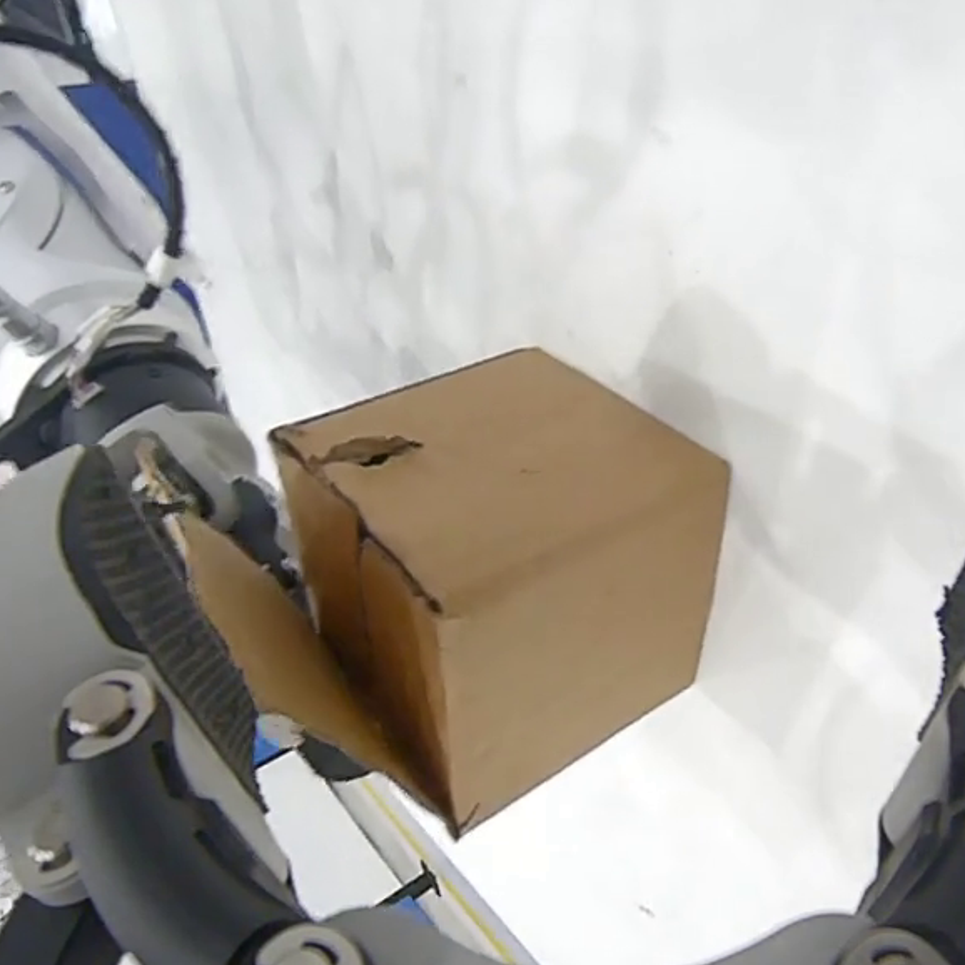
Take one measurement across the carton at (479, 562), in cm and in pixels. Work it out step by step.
True size ~ 10.5 cm
Opposite edges: (372, 400), (600, 743)
Apparent size = sqrt((600 - 372)**2 + (743 - 400)**2) = 412 px
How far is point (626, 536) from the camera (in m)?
0.174
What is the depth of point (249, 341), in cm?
49.1
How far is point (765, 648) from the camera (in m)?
0.205
